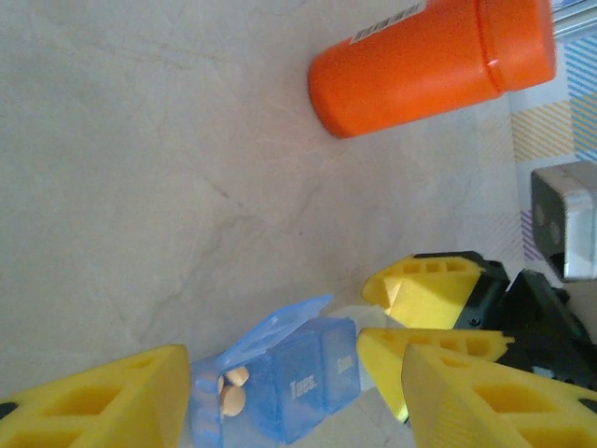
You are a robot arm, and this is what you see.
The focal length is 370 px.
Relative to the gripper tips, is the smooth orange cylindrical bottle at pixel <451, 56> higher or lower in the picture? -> higher
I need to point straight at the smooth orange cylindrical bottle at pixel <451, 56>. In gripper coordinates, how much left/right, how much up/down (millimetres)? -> 66 to the right, 69 up
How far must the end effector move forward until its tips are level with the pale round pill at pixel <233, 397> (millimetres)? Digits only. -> 24
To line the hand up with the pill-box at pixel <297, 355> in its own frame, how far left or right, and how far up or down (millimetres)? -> 1 to the right, 41 down
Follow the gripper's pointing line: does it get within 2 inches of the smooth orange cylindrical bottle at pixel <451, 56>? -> no
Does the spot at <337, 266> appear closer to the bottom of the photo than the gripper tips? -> no
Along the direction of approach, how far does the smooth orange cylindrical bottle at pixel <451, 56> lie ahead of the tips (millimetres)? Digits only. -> 102
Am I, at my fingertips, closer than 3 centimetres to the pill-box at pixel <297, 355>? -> no
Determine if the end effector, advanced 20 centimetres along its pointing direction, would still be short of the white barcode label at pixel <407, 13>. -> no
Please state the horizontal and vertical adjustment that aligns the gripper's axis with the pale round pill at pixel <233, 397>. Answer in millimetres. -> 23 to the left, 43 down
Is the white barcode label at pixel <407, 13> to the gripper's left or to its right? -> right
